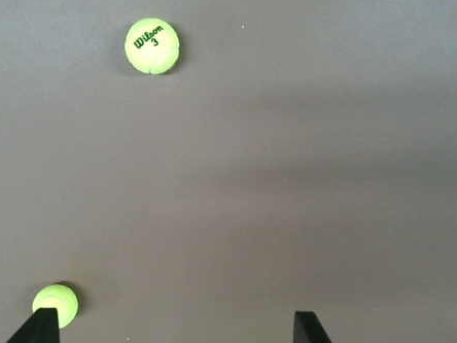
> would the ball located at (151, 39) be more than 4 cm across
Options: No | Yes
Yes
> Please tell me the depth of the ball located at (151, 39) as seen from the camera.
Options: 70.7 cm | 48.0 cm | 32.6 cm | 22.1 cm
48.0 cm
